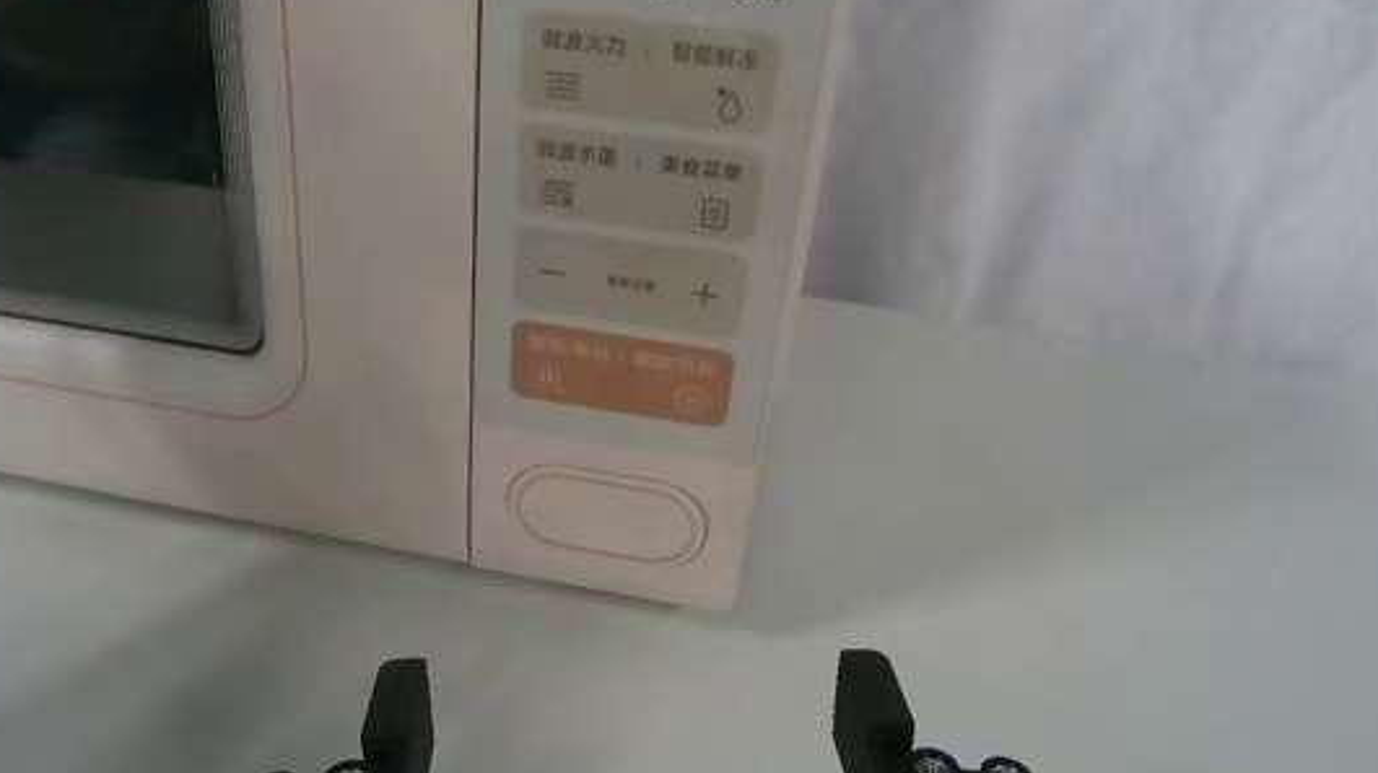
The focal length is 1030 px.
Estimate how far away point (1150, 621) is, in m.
0.331
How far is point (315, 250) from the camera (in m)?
0.274
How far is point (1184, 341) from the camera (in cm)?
59.2
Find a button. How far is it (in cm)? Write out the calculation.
Pixel: (611, 514)
Edge pixels: (508, 497), (703, 530)
Apparent span = √((703 − 508)² + (530 − 497)²) = 198 px
Real span ≈ 5.6 cm
Depth = focal length × real span / apparent span = 1030 × 5.6 / 198 = 29.1 cm
